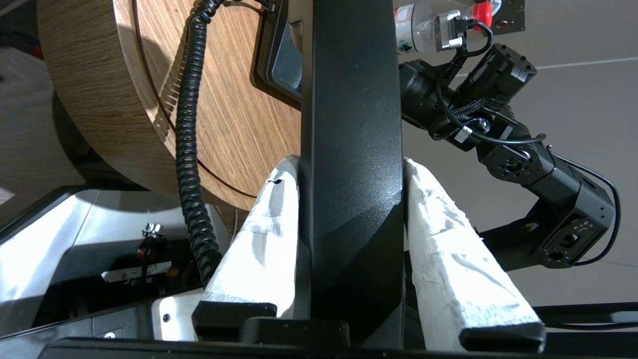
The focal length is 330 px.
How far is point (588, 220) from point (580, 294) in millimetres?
492

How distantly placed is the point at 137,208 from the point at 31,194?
286mm

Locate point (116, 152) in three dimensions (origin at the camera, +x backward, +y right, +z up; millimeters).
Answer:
(-326, -206, 31)

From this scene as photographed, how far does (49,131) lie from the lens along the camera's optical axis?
0.69m

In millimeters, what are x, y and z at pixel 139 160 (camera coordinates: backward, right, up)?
(-316, -177, 23)

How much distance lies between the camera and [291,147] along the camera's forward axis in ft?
1.48

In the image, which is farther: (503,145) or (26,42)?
(26,42)

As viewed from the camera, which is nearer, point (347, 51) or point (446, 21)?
point (347, 51)

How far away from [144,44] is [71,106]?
0.12 meters

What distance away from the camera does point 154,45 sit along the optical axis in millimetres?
269

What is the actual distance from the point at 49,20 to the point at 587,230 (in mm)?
604

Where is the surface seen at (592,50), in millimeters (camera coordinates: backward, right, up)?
(-816, 686, 338)

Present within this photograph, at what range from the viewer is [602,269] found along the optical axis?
729 mm

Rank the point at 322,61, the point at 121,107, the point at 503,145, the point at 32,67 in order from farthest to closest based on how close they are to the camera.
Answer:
the point at 32,67, the point at 503,145, the point at 121,107, the point at 322,61

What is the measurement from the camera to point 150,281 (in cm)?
63.1

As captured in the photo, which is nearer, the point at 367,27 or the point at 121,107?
the point at 367,27

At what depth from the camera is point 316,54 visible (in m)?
0.11

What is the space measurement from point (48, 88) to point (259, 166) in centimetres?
59.3

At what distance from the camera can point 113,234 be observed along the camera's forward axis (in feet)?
1.84

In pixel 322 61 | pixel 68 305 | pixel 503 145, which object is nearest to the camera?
pixel 322 61

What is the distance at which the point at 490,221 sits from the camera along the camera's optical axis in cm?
88.2

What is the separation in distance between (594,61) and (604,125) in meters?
0.18

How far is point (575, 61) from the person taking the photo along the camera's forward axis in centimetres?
86.3
